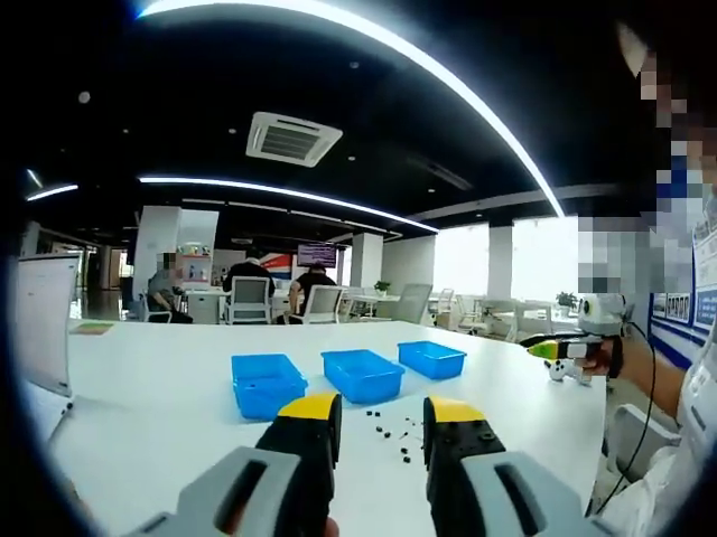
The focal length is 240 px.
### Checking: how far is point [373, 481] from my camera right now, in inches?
7.9 inches, roughly.

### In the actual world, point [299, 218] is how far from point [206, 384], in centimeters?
About 503.3 centimeters.

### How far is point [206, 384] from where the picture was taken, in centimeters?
Roughly 36.1 centimeters from the viewpoint.

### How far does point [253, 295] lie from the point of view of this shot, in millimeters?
Looks like 2435 millimeters.

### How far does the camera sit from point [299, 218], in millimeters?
4890 millimeters.

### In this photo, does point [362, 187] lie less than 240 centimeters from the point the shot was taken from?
nope

